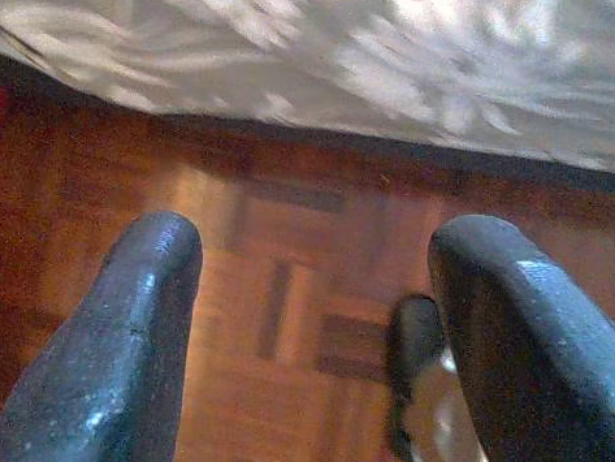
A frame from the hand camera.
Input: Check which of point <170, 206> and point <399, 55> is farther from the camera. Tell me briefly.
Output: Point <170, 206> is farther.
Input: Check which of point <27, 188> and point <297, 72> is farther from the camera. Tell me briefly.
Output: Point <27, 188> is farther.
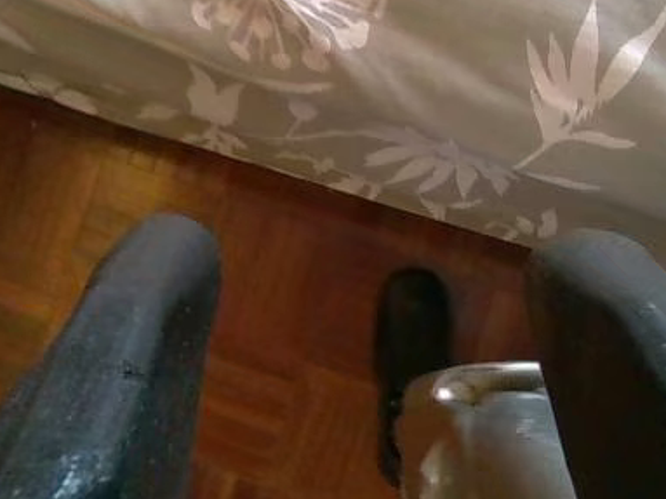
Input: Check which of point <287, 254> and point <44, 390> is farther from the camera. Tell me briefly.
Output: Point <287, 254> is farther.
Input: Check which of point <317, 46> and point <656, 338> is farther from the camera. Tell me briefly.
Output: Point <317, 46> is farther.
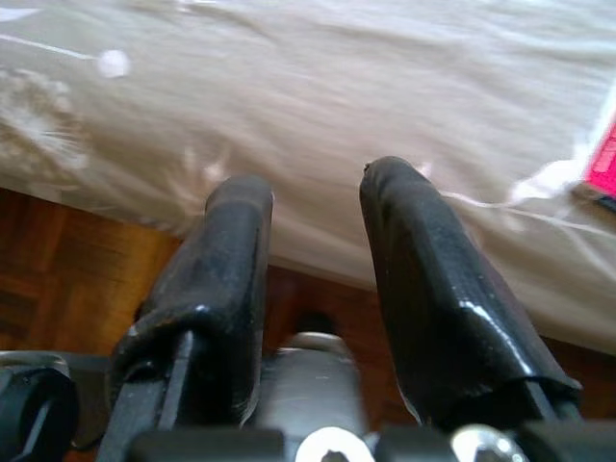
Input: Check which of point <102, 263> and point <208, 50> is farther from the camera. Tell me briefly.
Output: Point <102, 263> is farther.
Input: Check which of point <131, 139> and point <51, 275> is farther from the camera. Tell me briefly.
Output: Point <51, 275> is farther.
